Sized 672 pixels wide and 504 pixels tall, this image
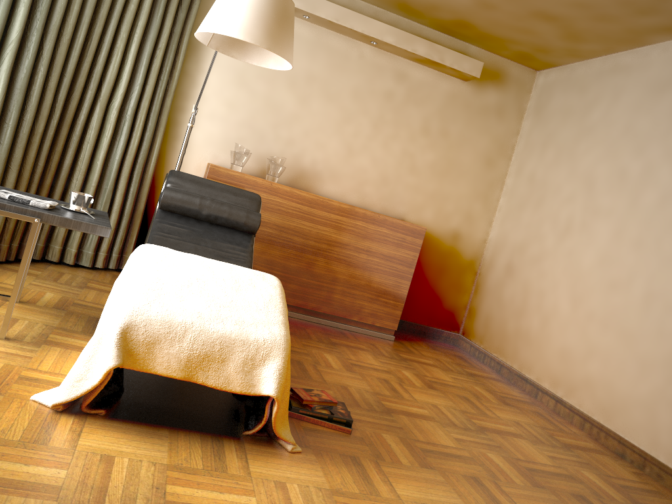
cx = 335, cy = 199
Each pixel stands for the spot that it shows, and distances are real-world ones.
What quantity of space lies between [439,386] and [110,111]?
2.68 m

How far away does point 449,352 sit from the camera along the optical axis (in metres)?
4.59

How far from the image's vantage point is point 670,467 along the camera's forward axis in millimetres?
2874

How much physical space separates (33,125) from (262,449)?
2348mm

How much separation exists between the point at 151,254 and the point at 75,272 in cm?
170

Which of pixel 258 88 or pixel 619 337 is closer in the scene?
pixel 619 337

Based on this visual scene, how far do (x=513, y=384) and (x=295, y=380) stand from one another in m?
2.01

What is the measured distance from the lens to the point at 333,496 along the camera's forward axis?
182cm

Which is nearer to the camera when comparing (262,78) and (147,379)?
(147,379)

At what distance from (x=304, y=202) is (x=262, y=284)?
6.08 ft

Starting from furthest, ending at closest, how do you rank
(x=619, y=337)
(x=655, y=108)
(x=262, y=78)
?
(x=262, y=78) → (x=655, y=108) → (x=619, y=337)

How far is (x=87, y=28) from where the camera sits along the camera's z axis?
3404 mm

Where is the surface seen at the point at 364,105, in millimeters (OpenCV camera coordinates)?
(229, -759, 4656)

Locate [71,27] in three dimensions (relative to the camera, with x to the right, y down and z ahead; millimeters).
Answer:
(-1509, -986, 3311)

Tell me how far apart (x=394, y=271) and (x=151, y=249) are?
2411 mm

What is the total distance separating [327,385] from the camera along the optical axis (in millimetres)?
2884

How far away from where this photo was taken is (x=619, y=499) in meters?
2.52

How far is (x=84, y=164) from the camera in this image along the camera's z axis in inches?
144

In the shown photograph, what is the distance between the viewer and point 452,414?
3.02 metres

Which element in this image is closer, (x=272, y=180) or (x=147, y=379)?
(x=147, y=379)

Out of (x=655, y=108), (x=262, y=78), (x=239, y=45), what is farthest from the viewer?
(x=262, y=78)

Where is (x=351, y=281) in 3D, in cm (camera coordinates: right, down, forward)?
(11, 60, 427)

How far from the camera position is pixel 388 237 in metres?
4.32
